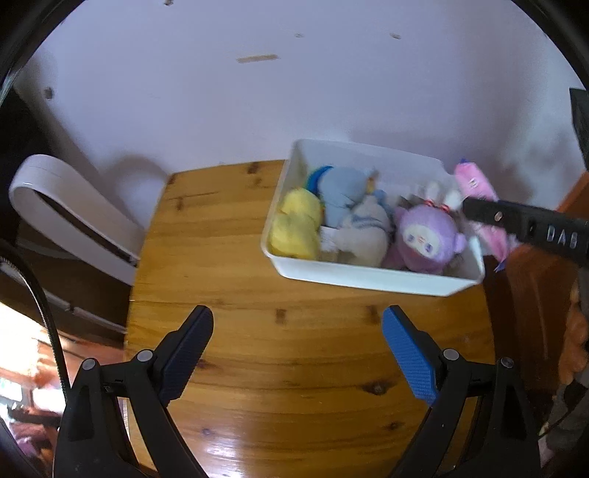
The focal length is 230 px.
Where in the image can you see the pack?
(475, 184)

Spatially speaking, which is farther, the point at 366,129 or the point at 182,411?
the point at 366,129

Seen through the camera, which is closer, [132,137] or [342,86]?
[342,86]

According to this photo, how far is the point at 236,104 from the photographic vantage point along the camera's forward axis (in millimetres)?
317

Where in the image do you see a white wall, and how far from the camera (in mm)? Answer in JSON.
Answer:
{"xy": [258, 92], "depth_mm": 298}

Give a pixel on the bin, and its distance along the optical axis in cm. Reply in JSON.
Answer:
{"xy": [368, 278], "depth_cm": 25.3}

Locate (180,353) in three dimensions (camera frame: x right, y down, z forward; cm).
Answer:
(-4.3, 4.2, 7.1)

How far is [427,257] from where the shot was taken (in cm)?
23.2

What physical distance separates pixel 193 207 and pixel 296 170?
20.1cm

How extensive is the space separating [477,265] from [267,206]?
335mm

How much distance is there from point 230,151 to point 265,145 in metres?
0.072

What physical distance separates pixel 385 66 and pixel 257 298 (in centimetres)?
38.8

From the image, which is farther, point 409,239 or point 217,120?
point 217,120

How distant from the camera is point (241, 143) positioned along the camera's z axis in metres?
0.390

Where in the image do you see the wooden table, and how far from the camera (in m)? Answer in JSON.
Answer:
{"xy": [258, 368], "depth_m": 0.253}

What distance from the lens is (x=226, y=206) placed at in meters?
0.383

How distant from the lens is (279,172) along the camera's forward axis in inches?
16.32

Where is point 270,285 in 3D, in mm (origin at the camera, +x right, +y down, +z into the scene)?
(-32, 58, 307)

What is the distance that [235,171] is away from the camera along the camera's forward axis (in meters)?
0.424

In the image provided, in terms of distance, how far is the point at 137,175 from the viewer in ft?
1.458

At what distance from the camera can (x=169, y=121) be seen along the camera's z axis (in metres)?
0.334
